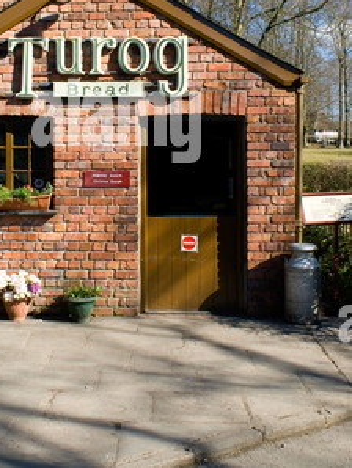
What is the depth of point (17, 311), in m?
8.45
